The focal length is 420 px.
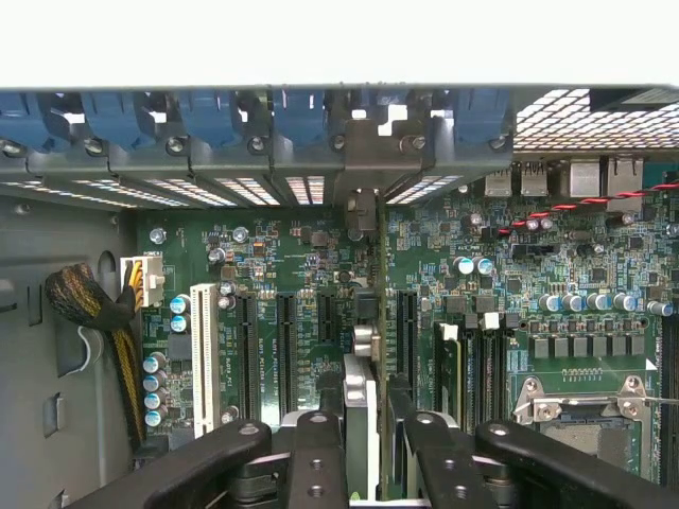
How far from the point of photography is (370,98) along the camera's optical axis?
10.1 centimetres

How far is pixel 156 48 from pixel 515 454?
10.7 cm

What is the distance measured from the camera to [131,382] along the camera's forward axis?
0.20 m

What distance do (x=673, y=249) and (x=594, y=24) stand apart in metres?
0.21

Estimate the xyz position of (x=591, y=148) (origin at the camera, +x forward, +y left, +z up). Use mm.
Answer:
(186, -114, 50)

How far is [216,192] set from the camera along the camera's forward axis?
6.01 inches

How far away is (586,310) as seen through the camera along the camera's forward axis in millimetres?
225

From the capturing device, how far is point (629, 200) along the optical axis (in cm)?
19.0

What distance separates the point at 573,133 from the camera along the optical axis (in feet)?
0.52

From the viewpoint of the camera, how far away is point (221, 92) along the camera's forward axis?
0.09 m

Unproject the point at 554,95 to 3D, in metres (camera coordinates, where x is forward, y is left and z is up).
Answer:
(0.119, -0.062, 0.047)

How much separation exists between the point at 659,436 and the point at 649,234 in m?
0.11

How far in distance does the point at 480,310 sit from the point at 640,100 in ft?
0.47

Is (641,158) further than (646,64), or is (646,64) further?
(641,158)

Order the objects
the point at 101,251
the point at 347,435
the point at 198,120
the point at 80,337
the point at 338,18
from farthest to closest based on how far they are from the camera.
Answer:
the point at 101,251, the point at 80,337, the point at 347,435, the point at 198,120, the point at 338,18

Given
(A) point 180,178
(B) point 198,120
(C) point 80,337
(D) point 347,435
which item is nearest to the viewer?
(B) point 198,120

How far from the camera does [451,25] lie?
6.6cm

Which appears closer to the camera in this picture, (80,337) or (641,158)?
(80,337)

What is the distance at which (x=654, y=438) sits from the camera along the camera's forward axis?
228mm

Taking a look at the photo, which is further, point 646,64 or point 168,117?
point 168,117

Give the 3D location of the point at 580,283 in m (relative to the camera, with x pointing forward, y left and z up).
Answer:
(0.224, -0.131, -0.013)

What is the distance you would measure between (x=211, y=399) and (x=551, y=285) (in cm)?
18.7

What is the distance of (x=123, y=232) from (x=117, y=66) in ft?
0.55
